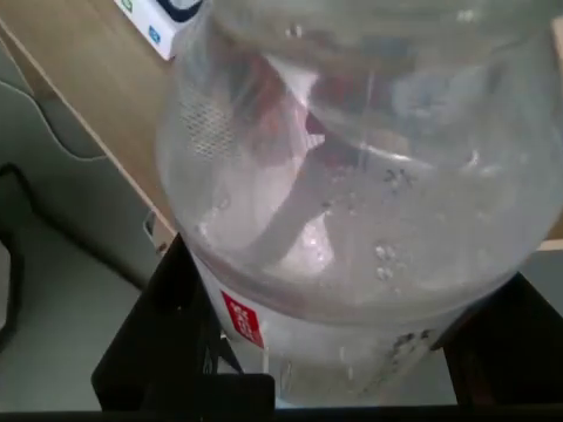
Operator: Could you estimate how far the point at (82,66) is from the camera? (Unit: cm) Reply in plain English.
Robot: In camera coordinates, the point at (82,66) has a depth of 40.8 cm.
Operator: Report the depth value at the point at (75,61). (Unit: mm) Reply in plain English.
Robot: The distance from the camera to the point at (75,61) is 406 mm.
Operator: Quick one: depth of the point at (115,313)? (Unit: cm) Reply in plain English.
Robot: The estimated depth of the point at (115,313) from the camera is 102.5 cm.
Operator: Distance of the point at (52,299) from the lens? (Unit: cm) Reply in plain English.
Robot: The camera is separated from the point at (52,299) by 101.4 cm.
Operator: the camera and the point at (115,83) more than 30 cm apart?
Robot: Yes.
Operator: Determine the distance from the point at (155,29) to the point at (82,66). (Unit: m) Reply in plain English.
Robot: The straight-line distance between the point at (155,29) and the point at (82,66) is 0.087 m.
